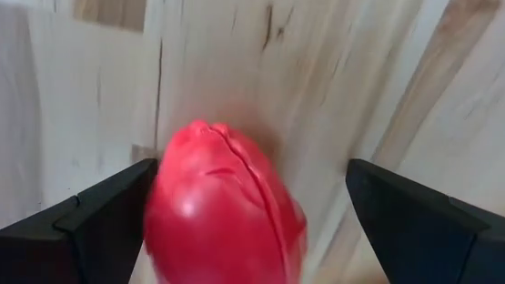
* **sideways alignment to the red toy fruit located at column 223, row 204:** Left 1.2 centimeters.
